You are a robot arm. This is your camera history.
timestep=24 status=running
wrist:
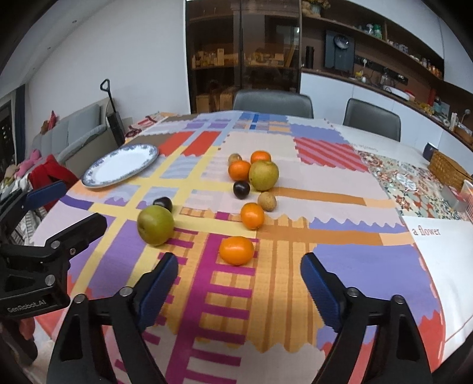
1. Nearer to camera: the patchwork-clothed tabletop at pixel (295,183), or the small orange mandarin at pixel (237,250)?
The small orange mandarin
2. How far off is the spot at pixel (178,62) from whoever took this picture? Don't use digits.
One hundred twenty-six centimetres
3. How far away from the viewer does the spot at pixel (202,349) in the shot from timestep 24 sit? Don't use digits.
Twelve centimetres
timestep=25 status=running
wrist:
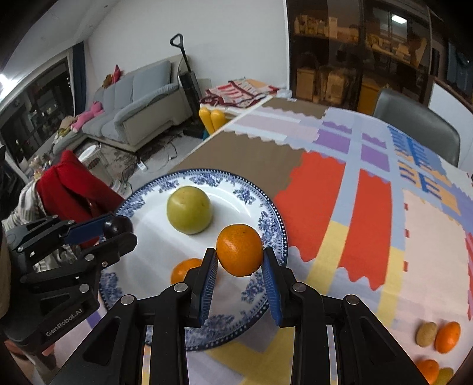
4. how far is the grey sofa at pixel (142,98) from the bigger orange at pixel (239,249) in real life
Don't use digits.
One hundred seventy-five centimetres
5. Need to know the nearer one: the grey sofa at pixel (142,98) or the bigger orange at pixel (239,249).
The bigger orange
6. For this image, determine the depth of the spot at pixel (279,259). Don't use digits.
Fifteen centimetres
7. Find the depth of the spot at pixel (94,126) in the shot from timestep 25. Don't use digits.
One hundred seventy-eight centimetres
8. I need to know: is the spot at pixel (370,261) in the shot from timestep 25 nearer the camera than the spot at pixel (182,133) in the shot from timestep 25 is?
Yep
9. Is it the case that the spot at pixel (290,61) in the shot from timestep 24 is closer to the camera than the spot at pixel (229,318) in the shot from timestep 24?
Nope
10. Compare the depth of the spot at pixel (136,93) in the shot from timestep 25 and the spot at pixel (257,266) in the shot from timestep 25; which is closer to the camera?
The spot at pixel (257,266) in the shot from timestep 25
